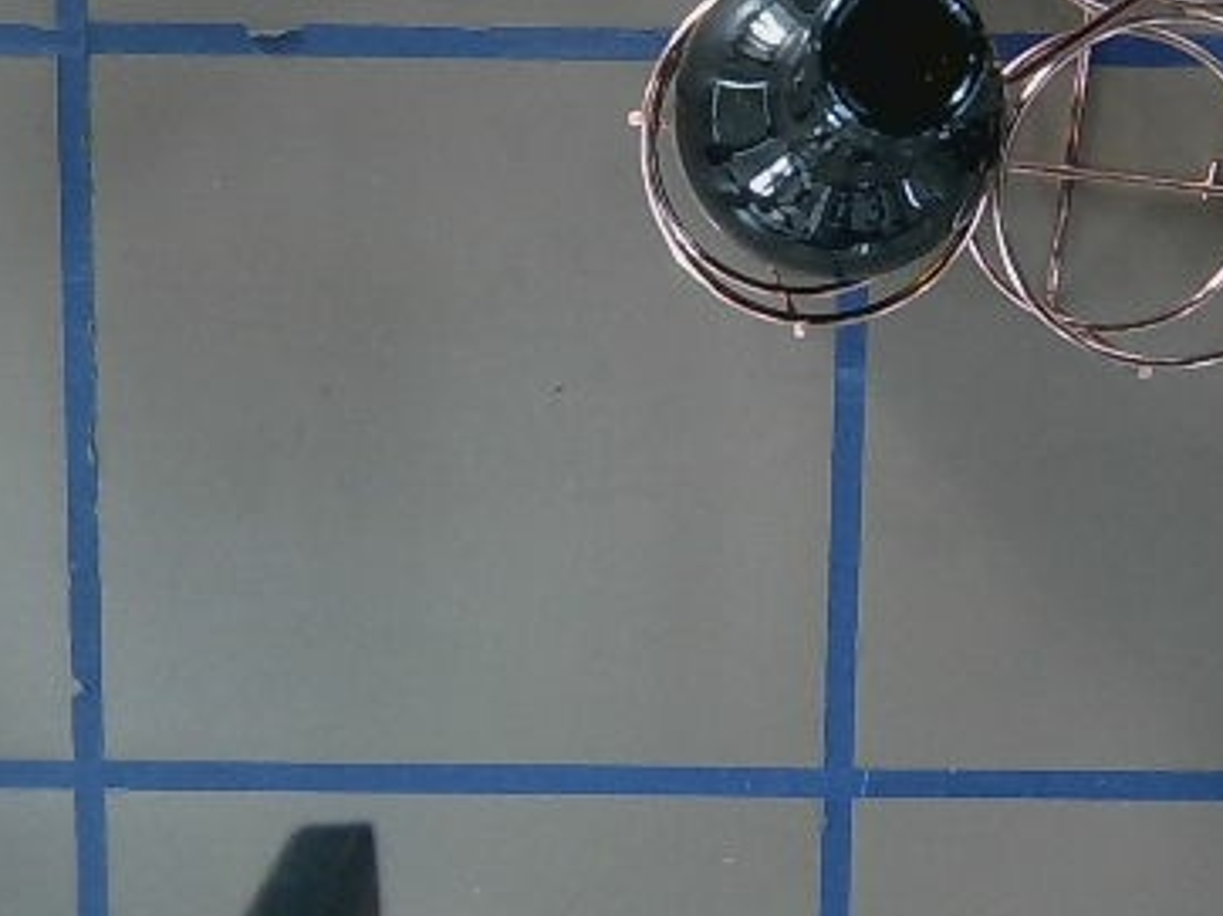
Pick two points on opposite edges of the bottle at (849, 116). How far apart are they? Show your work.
True span ≈ 6.9 cm
Edge pixels: (675, 83), (997, 144)
Span in pixels = sqrt((997 - 675)^2 + (144 - 83)^2) = 328 px
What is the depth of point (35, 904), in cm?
51.5
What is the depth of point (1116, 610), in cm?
50.7
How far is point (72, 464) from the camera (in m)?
0.499
